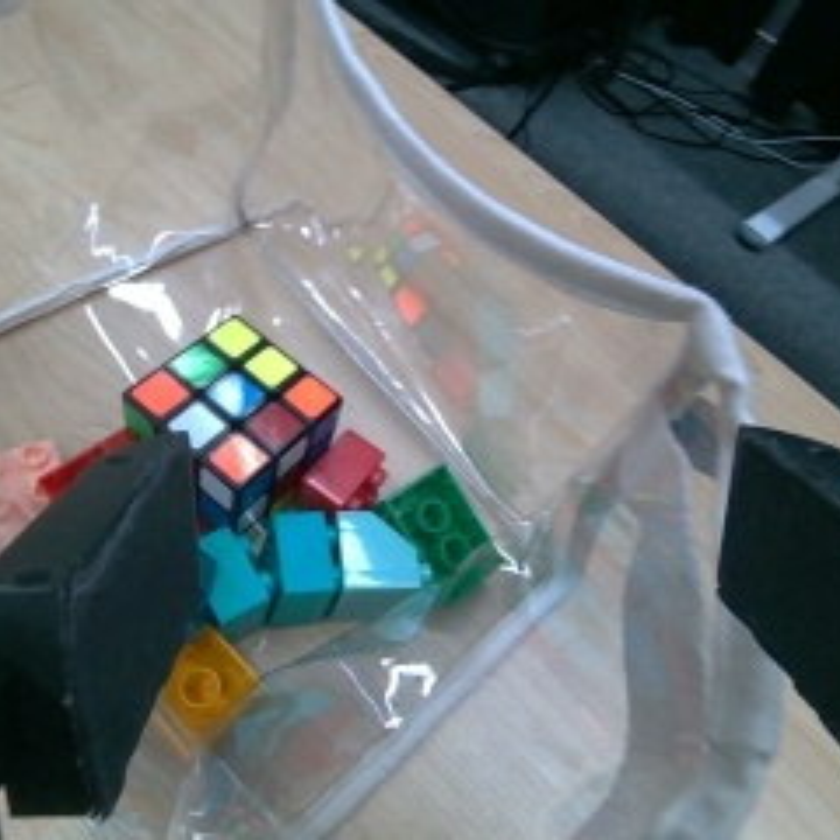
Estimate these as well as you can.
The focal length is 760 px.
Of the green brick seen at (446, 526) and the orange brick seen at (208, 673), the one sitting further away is the green brick.
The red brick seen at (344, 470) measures 2.7 centimeters across.
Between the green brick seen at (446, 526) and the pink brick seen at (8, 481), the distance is 16.3 centimeters.
